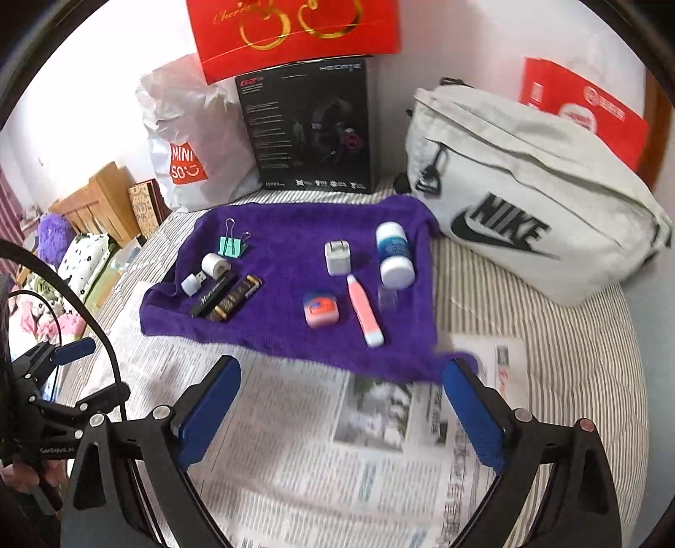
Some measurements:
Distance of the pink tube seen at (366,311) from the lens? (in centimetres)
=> It's about 25.8 centimetres away.
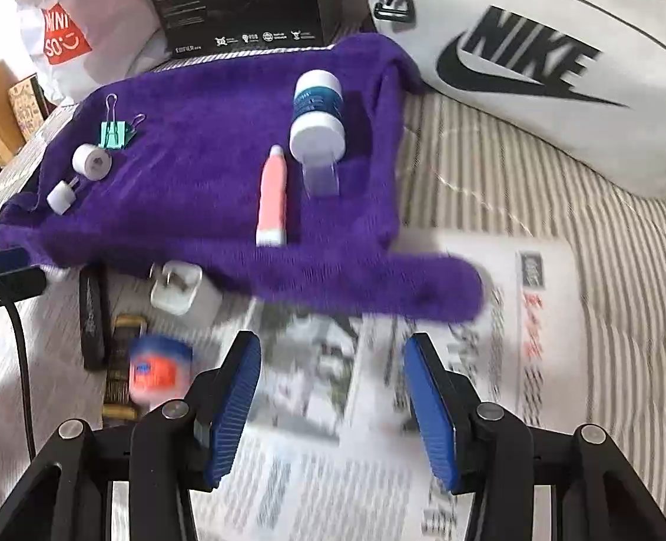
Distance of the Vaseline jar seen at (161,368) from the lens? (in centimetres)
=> It's about 16.2 centimetres away.
